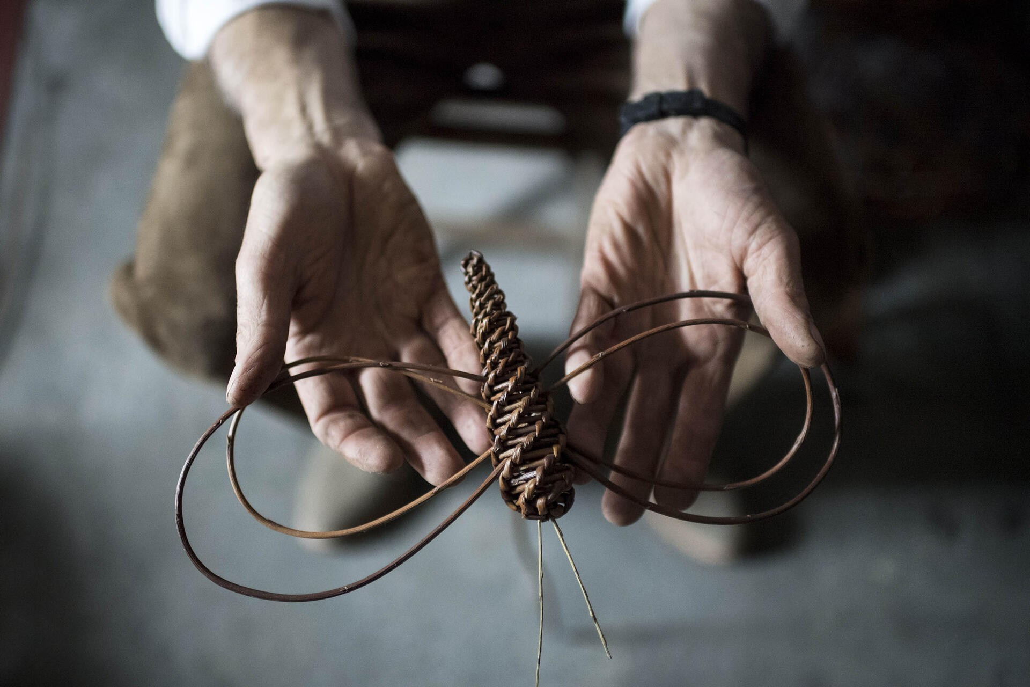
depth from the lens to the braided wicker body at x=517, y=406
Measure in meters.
0.355
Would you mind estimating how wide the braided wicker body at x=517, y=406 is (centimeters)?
2.7
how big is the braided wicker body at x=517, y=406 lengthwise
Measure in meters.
0.115
